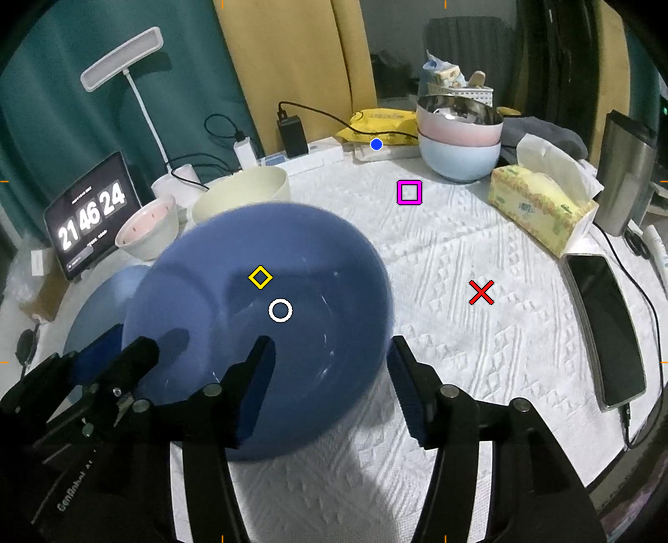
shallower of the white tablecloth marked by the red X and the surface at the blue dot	the white tablecloth marked by the red X
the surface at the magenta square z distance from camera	31 centimeters
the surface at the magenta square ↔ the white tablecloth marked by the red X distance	17 centimeters
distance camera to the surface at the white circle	20 centimeters
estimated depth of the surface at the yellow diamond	20 centimeters
